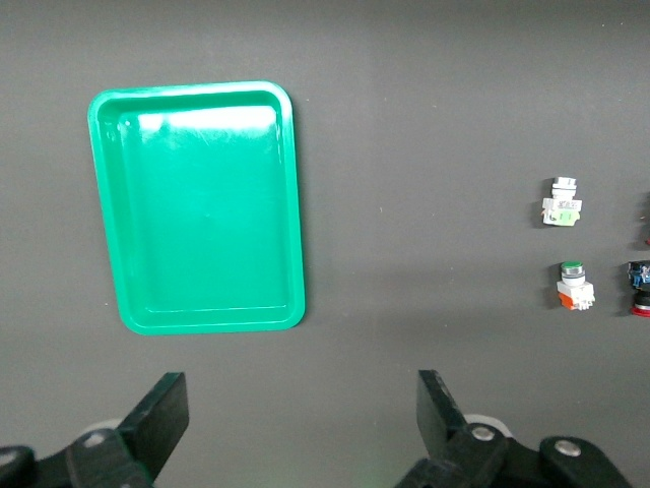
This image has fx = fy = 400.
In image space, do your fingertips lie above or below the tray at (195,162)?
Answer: Below.
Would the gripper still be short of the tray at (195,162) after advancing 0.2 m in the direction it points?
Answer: Yep.
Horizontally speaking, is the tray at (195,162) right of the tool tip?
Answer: Nope.
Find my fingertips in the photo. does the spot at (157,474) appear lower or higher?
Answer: Lower.
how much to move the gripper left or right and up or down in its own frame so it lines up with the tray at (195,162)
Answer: Left by 0.172 m / up by 0.147 m.
